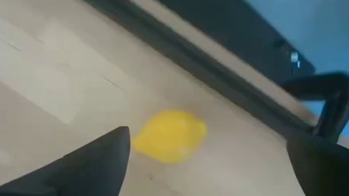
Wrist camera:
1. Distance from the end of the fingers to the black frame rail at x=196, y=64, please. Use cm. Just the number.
12.2
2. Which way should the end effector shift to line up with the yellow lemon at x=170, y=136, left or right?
left
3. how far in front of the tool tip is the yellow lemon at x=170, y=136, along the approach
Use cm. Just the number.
10.4
